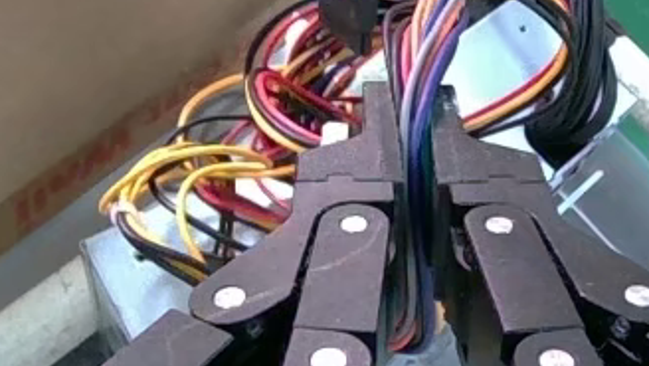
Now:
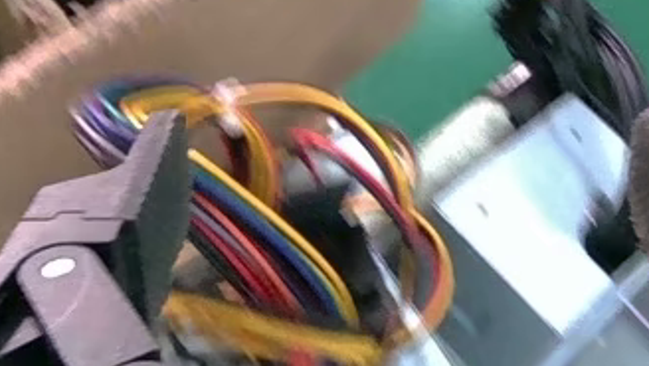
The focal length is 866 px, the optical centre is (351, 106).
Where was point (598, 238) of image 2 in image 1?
[542, 134]
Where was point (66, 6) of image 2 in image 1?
out of view
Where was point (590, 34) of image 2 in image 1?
out of view
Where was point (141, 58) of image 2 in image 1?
out of view
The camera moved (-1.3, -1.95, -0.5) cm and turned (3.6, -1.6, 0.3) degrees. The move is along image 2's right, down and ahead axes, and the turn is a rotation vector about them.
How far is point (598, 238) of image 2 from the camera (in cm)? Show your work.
Same point in image 1: (542, 134)
Lens distortion: small
Corrected for the turn = (542, 134) rotated by (-3.6, 1.6, -0.3) degrees = (569, 188)
Shift in y = 188 - 238 = -50 px
Pixels from centre = 188 - 106 = 82 px
Depth = (focal length * move down - pixels from centre * move ahead) / shift = (866 * (-1.95) - 82 * (-0.5)) / (-50) = (-1688.7 - (-41)) / (-50) = -1647.7 / (-50) = 33.0 cm
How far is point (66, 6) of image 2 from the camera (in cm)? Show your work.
Same point in image 1: out of view, so can't triangulate
Depth by eye ~ 35.2 cm
